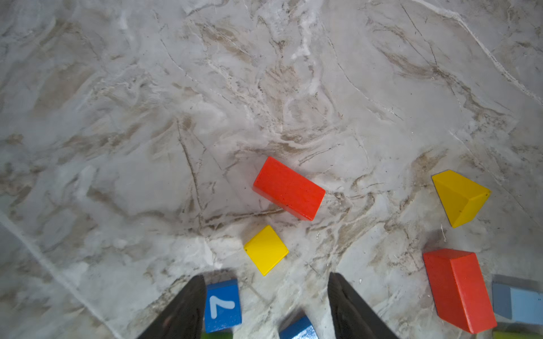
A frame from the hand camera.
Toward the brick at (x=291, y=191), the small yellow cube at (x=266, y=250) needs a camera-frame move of 22 millimetres to the right, 49 millimetres up and 3 millimetres back.
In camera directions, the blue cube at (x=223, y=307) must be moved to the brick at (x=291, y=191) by 58 millimetres to the right, 90 millimetres up and 9 millimetres forward.
